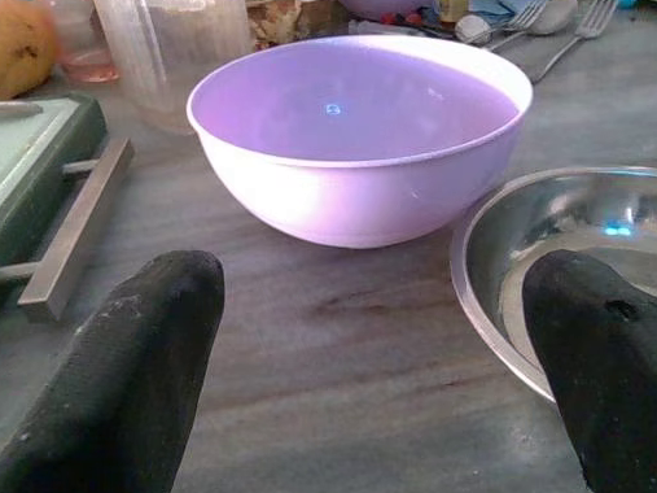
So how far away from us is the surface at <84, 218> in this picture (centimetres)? 23.4 cm
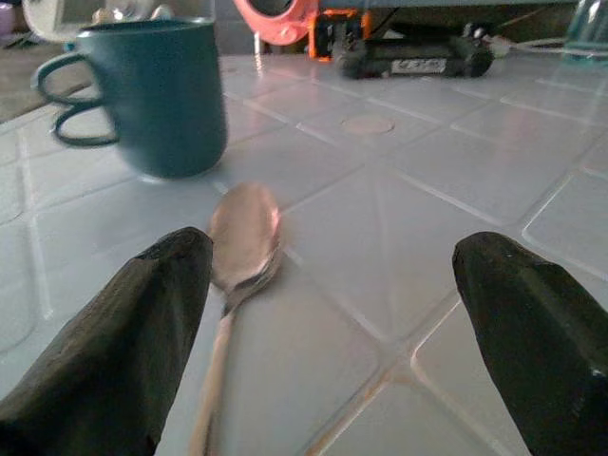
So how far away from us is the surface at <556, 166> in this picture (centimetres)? 24.1 cm
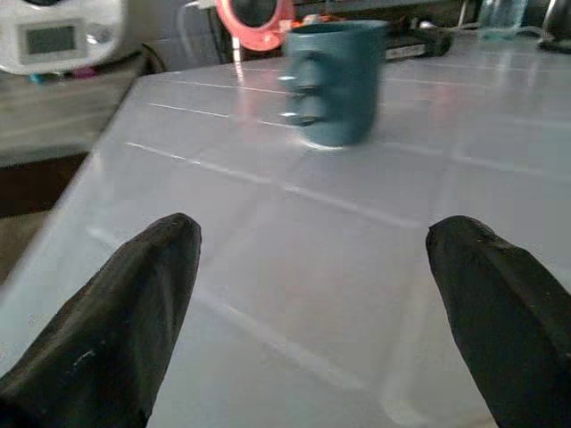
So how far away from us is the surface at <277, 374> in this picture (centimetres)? 13.1 cm
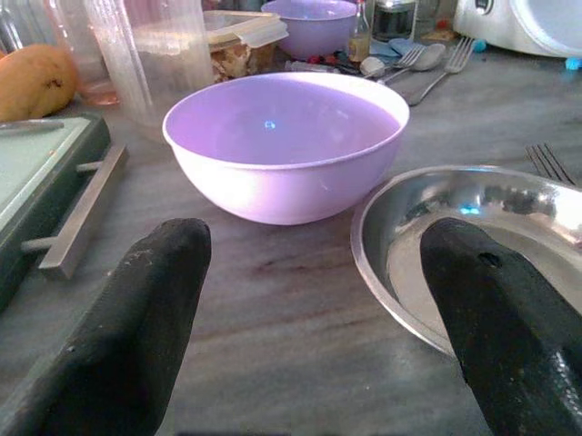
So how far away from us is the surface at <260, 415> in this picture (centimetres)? 13.5 cm
